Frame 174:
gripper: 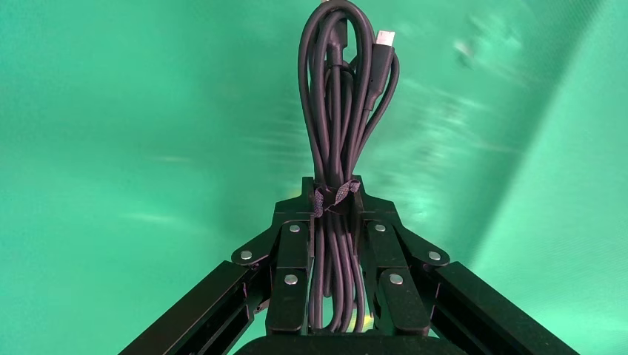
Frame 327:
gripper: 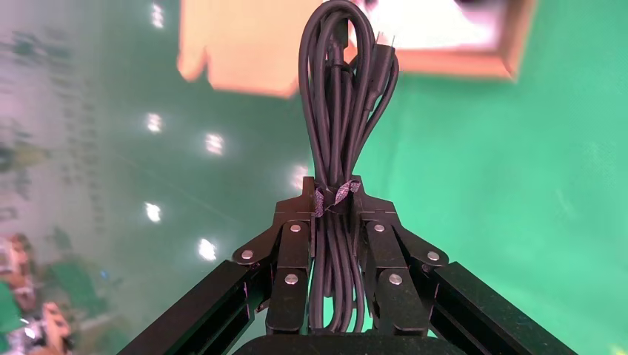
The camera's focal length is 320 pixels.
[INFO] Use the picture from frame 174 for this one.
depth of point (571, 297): 192 millimeters
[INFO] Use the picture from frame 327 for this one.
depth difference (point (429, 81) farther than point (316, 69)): 173 millimeters
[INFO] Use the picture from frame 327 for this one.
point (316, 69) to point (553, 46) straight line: 230 millimeters
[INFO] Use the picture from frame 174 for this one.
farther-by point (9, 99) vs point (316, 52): 53 millimeters
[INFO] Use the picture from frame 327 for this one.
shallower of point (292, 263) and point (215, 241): Point (292, 263)
